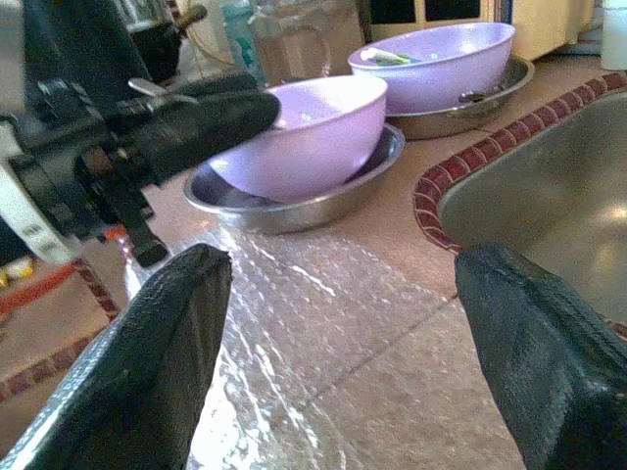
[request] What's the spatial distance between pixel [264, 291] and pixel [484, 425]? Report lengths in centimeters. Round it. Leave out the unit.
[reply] 13
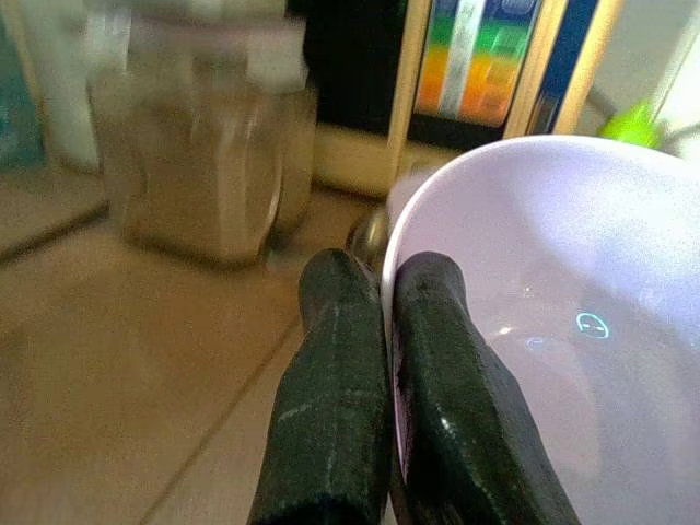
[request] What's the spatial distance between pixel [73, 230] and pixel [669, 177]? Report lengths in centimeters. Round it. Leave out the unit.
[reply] 34
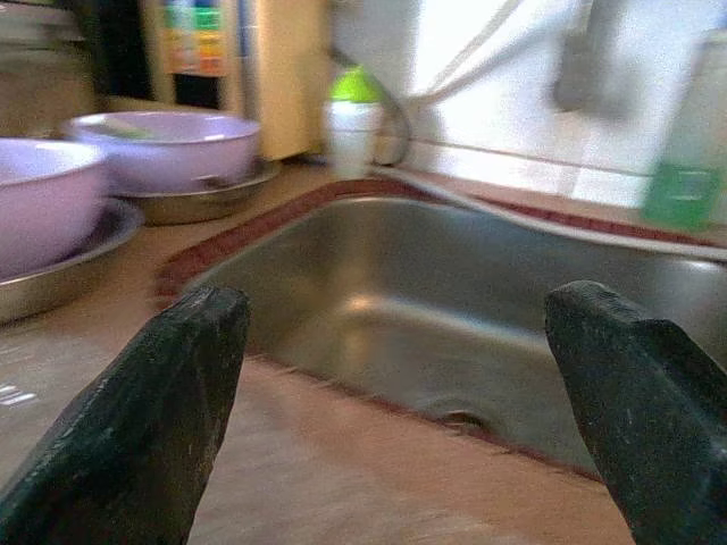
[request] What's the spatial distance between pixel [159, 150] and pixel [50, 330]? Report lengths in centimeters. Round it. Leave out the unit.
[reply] 15
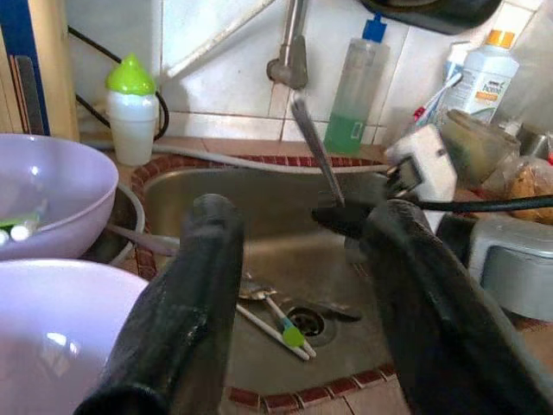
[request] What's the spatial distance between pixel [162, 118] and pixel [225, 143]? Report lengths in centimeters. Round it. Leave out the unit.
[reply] 10
